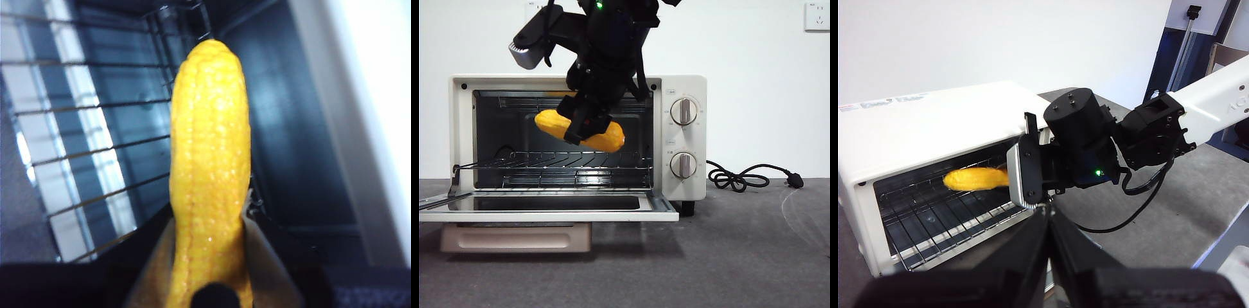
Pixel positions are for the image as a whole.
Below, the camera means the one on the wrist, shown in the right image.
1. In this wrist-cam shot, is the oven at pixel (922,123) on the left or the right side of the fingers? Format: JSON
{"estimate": "left"}
